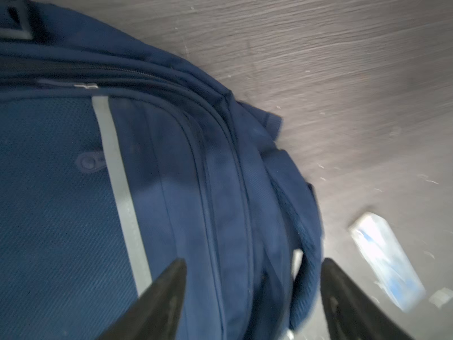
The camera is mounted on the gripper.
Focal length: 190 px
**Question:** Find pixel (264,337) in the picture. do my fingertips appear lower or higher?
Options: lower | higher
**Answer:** higher

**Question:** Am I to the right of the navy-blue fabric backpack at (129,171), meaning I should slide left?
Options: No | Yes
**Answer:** Yes

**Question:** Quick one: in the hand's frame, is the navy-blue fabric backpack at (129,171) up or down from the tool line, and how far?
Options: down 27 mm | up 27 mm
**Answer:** up 27 mm

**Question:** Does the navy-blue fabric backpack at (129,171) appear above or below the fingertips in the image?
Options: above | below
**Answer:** above

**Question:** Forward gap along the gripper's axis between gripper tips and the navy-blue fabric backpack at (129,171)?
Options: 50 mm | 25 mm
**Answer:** 50 mm

